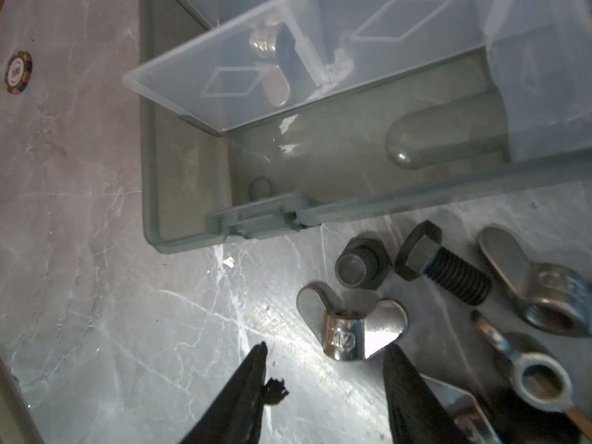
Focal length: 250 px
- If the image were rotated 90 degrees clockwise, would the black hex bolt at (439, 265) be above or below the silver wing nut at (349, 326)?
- below
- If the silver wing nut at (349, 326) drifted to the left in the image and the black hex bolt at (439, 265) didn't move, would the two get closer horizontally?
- no
